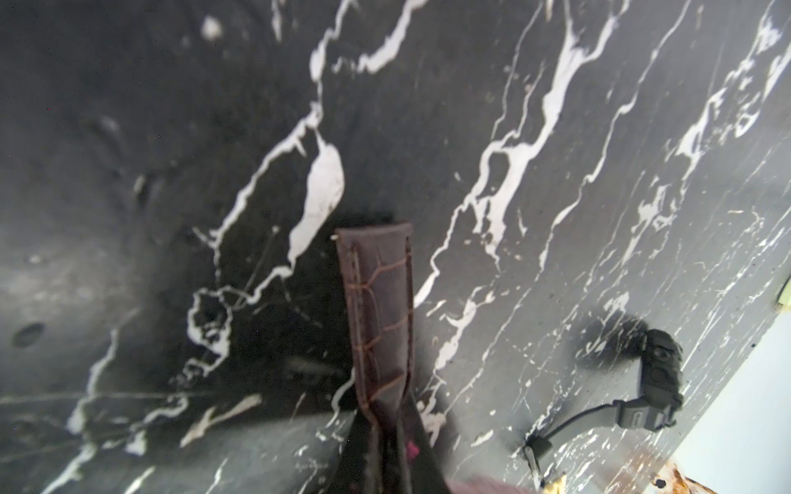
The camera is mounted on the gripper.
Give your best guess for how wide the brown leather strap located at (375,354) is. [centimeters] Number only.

1.7

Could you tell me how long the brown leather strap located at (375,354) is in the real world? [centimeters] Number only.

5.4

